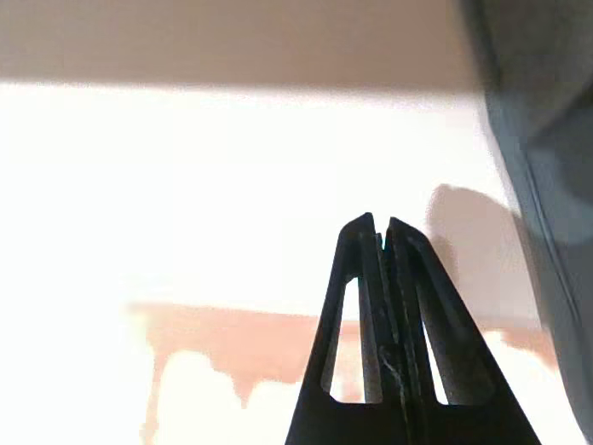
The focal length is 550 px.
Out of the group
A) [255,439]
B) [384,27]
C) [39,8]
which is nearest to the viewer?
[384,27]

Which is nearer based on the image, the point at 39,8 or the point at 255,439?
the point at 39,8

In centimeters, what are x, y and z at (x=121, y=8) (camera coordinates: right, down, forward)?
(-6.2, -7.6, 20.4)

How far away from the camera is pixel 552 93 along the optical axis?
0.178 metres

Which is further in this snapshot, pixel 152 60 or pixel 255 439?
pixel 255 439

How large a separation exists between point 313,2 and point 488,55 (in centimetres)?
6.1

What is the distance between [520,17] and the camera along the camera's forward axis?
6.93 inches

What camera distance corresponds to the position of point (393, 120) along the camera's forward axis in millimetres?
180

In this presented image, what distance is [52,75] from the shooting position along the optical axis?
0.211 meters

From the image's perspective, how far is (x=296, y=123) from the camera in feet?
0.614

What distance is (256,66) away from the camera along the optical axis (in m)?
0.192

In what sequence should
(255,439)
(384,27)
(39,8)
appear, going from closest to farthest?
1. (384,27)
2. (39,8)
3. (255,439)

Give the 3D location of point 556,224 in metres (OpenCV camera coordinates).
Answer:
(0.091, 0.001, 0.187)

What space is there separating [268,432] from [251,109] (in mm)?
157

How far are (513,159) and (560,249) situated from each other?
3.6 centimetres

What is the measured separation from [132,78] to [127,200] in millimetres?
43

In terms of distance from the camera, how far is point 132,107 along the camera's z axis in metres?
0.203

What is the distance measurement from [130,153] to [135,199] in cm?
1.7

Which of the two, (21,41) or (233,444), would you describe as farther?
(233,444)

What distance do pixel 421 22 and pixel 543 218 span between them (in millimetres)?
78

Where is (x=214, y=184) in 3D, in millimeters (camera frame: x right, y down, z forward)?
(-28, -13, 195)

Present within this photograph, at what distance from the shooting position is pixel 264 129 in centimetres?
19.1

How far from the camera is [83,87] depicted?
20.8cm
